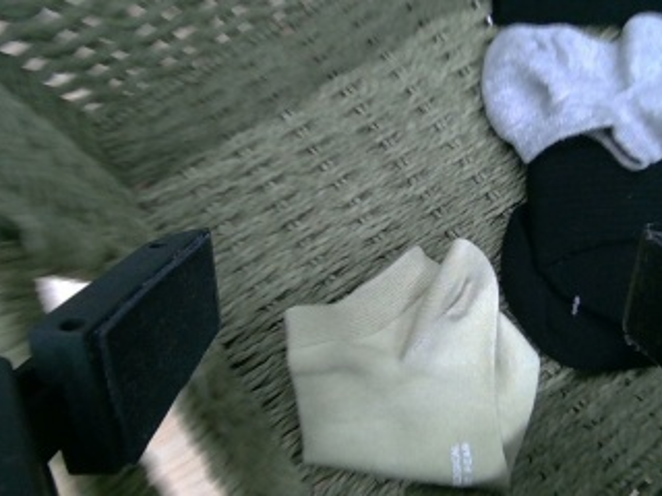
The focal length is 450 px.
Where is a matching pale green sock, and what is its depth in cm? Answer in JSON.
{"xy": [414, 373], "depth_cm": 17.0}
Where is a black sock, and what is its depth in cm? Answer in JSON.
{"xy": [584, 280], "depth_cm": 18.8}
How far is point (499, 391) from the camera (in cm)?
17.8
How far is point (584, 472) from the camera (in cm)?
18.6
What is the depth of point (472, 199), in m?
0.20
